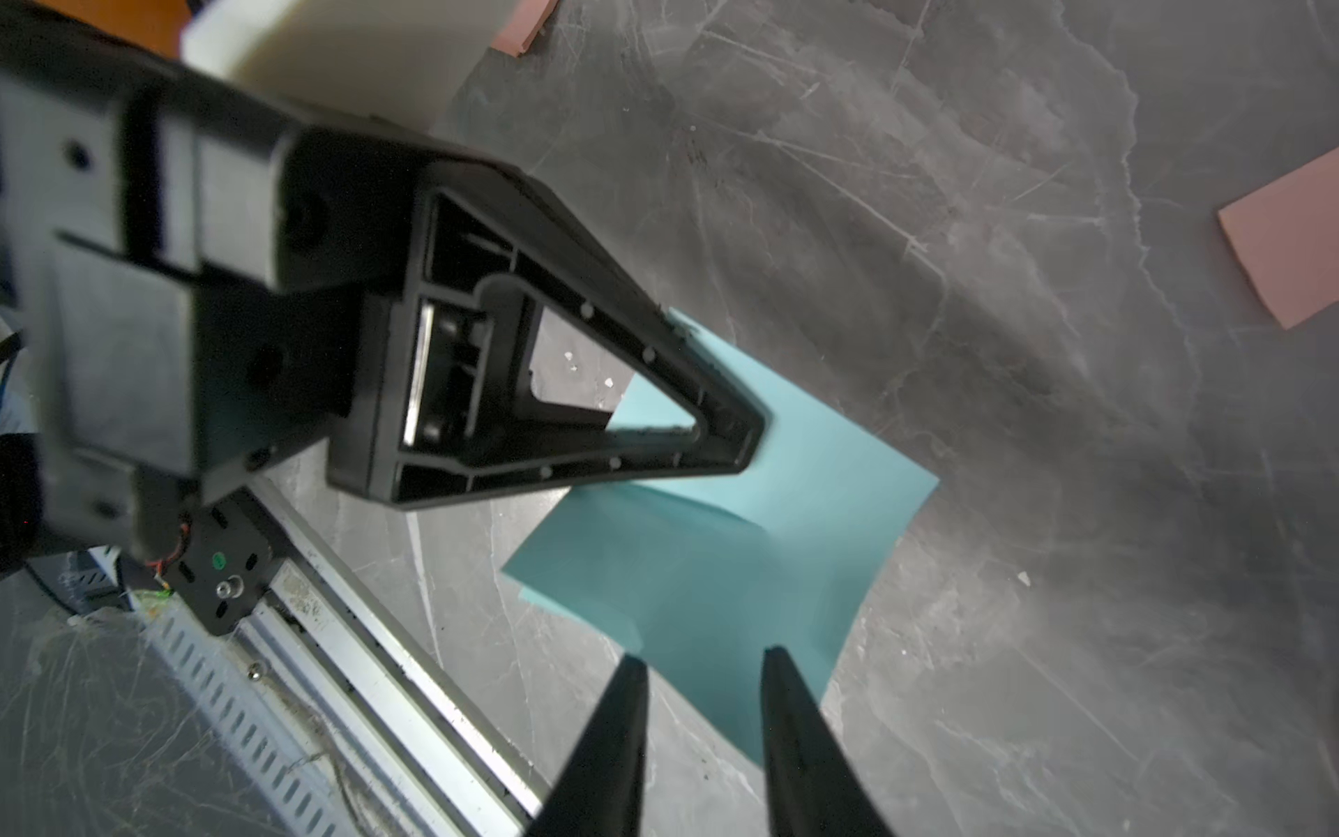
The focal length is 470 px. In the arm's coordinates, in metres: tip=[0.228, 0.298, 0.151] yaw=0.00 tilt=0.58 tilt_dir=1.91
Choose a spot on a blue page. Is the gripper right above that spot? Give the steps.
Blue page: at (708, 570)
Where the gripper would land: (694, 668)
Gap right in the picture ≈ 0.001 m
Gap up in the picture ≈ 0.016 m
Picture right, in the arm's axes = (cos(yaw), sin(yaw)) = (cos(0.00), sin(0.00)) = (1.000, 0.000)
Picture up, in the arm's axes = (-sin(yaw), cos(yaw)) = (0.000, 1.000)
Move = gap right * picture right + gap up * picture up = 0.001 * (1.000, 0.000) + 0.016 * (0.000, 1.000) = (0.001, 0.016) m
Goal = tip + move = (0.228, 0.298) + (0.001, 0.016) = (0.229, 0.314) m
Distance to move = sqrt(0.001^2 + 0.016^2) = 0.016 m
Lined up (within 0.02 m)? 0.016 < 0.02, so yes
